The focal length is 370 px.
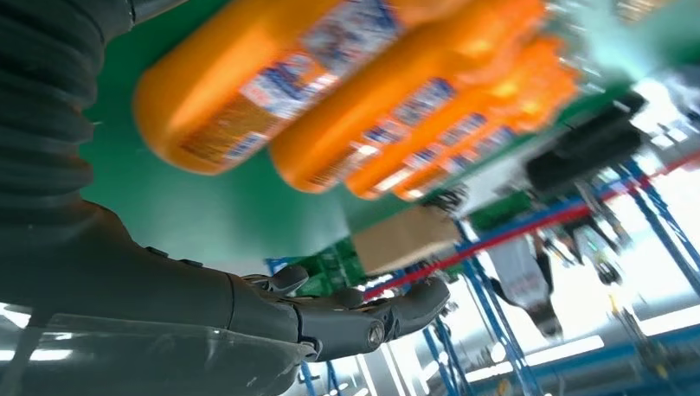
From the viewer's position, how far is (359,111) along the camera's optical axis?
0.330 meters

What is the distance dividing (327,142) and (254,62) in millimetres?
131

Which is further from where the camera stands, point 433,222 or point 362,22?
point 433,222

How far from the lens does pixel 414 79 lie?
0.316m

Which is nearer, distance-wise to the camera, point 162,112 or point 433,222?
point 162,112

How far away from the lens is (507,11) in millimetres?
285

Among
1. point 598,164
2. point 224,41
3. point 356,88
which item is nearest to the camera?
point 224,41

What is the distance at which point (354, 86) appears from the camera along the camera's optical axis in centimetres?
32.6

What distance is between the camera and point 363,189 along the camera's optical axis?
1.560ft

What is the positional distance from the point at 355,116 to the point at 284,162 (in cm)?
8.6

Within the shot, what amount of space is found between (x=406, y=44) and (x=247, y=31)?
0.140 meters

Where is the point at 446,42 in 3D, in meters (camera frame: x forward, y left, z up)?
(0.297, -0.077, 0.123)

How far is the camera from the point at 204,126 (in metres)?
0.246

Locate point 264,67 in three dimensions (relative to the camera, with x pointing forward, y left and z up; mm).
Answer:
(228, 52, 80)

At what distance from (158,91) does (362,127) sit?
0.168 metres

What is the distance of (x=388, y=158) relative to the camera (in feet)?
1.437

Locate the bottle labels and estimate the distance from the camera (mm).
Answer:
[316,46], 228 mm

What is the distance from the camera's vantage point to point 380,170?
45.1 cm
